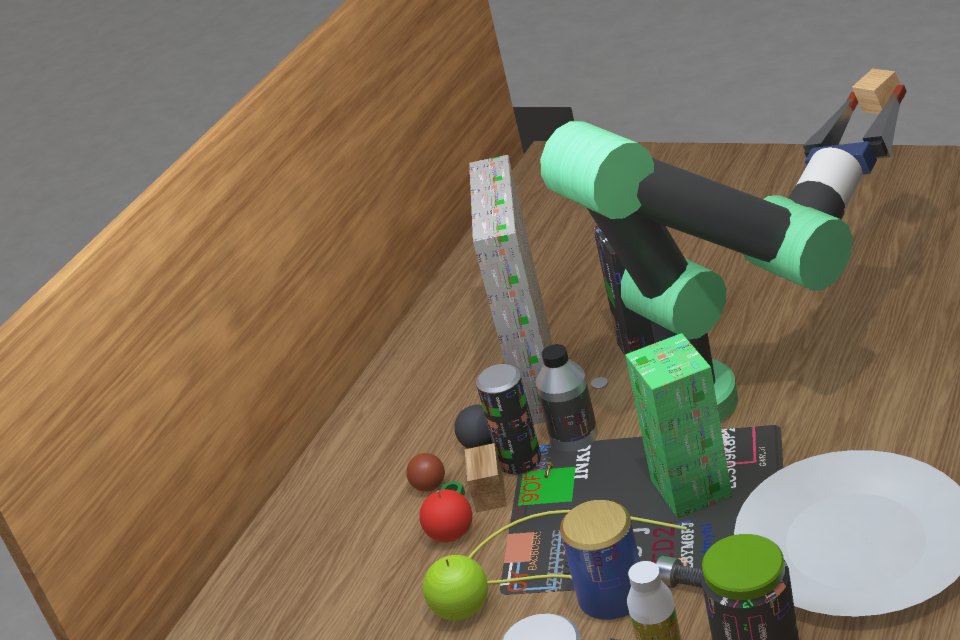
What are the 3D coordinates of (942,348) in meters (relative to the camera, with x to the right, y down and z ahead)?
(0.562, 0.035, 1.808)

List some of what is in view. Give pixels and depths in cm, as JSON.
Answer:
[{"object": "block", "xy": [875, 89], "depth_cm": 179.2}]

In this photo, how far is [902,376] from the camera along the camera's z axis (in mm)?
1782

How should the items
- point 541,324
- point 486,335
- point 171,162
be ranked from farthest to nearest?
point 171,162
point 486,335
point 541,324

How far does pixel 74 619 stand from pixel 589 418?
0.633 meters

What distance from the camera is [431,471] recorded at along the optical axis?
69.81 inches

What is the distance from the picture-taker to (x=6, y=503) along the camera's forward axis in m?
1.497

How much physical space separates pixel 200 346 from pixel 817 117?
8.082ft

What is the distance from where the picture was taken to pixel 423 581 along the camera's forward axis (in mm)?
1604

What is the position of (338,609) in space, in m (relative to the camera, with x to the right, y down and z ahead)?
(-0.159, 0.324, 1.667)

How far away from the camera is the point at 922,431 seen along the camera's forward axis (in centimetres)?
169.5

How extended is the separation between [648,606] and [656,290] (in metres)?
0.397

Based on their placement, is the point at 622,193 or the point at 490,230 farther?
the point at 490,230

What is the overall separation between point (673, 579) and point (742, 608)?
17.1 cm

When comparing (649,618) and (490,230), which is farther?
(490,230)

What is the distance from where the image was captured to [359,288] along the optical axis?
2.078 metres

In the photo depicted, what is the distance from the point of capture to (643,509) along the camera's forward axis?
5.547ft

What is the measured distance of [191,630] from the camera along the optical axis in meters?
1.692
